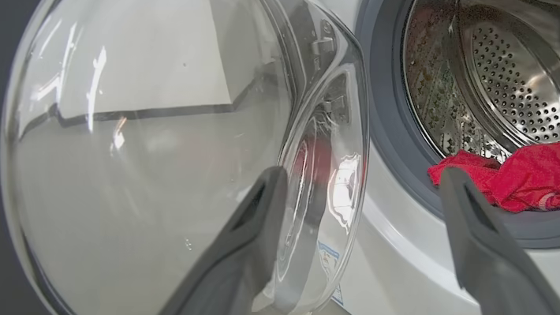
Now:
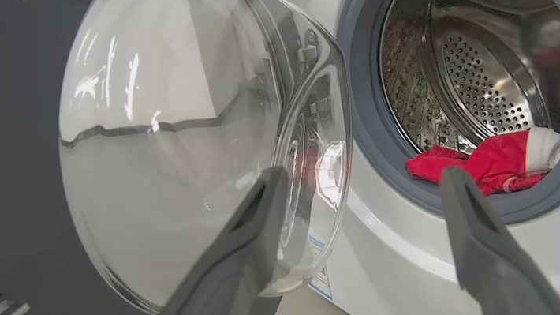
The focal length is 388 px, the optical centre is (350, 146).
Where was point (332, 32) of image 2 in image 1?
[350, 25]
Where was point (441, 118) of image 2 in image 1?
[466, 115]
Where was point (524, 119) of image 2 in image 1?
[559, 120]
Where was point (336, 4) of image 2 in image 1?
out of view
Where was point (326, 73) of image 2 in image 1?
[342, 73]
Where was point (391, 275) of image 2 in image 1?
[407, 289]
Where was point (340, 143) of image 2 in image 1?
[355, 154]
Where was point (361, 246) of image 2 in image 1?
[375, 256]
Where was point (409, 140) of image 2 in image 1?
[431, 142]
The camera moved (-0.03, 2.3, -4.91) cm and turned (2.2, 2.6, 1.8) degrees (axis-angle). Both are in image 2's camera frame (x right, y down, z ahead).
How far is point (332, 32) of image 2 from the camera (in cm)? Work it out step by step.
Match in image 1: (350, 25)
Lens distortion: small
With the camera's turn undone = (350, 25) rotated by (-2.2, -2.6, -1.8) degrees = (329, 41)
Shift in y = 41 - 32 = 9 px, too small to triangulate
Depth by eye: about 51.2 cm
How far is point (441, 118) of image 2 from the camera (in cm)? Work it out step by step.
Match in image 1: (466, 115)
Lens distortion: small
With the camera's turn undone = (466, 115) rotated by (-2.2, -2.6, -1.8) degrees = (446, 127)
Shift in y = 127 - 118 = 9 px, too small to triangulate
Depth by eye: about 81.0 cm
